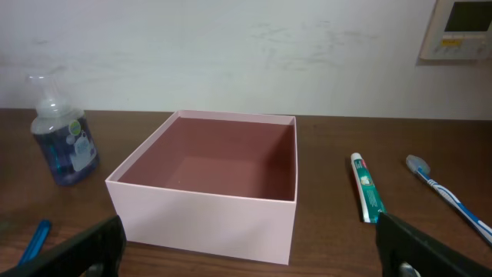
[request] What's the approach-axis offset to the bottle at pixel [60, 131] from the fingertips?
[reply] Only counting the approach direction, the bottle at pixel [60, 131] is forward of the fingertip plane by 25.5cm.
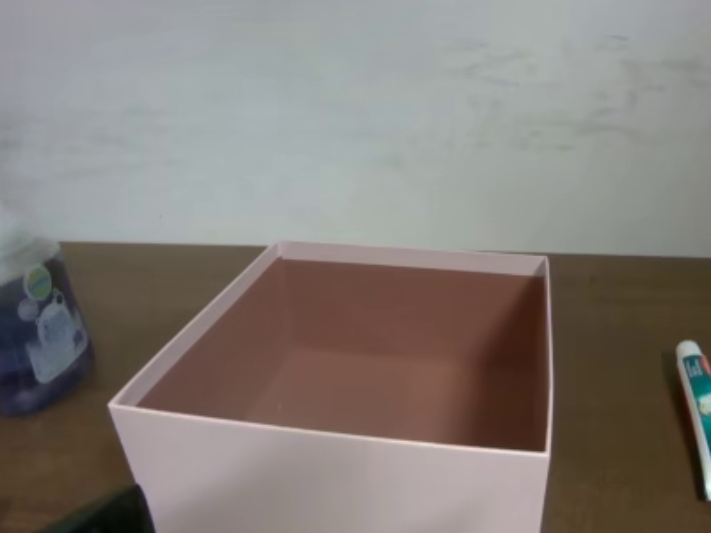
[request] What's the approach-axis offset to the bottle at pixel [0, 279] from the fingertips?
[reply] Only counting the approach direction, the bottle at pixel [0, 279] is forward of the fingertip plane by 25.7cm.
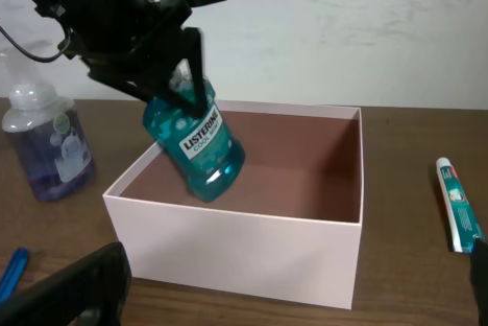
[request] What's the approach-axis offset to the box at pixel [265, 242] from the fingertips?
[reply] Only counting the approach direction, the box at pixel [265, 242] is forward of the fingertip plane by 11.4cm.
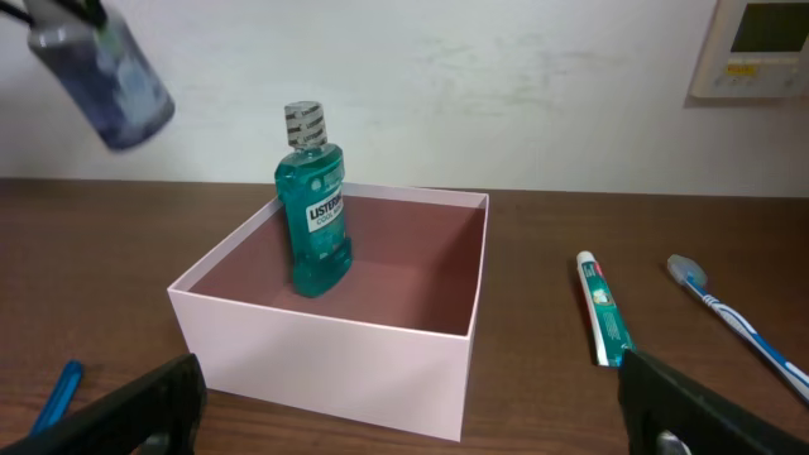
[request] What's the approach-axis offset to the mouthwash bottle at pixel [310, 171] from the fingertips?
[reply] Only counting the approach direction, the mouthwash bottle at pixel [310, 171] is forward of the fingertip plane by 25.4cm.
